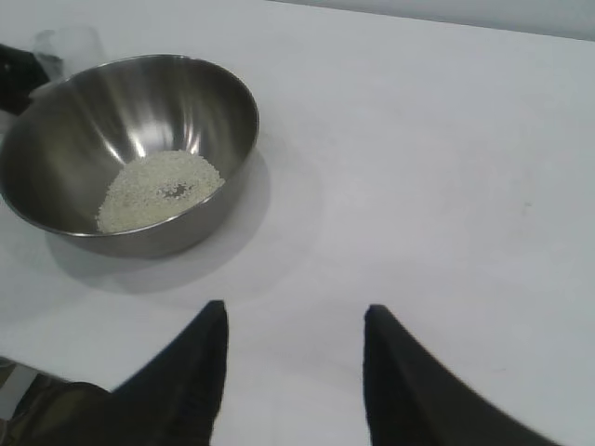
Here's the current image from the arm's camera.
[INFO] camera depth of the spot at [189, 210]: 30.8 centimetres
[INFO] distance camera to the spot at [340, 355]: 31.7 centimetres
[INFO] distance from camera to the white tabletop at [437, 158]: 42.7 centimetres
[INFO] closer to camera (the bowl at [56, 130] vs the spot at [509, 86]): The bowl at [56, 130]
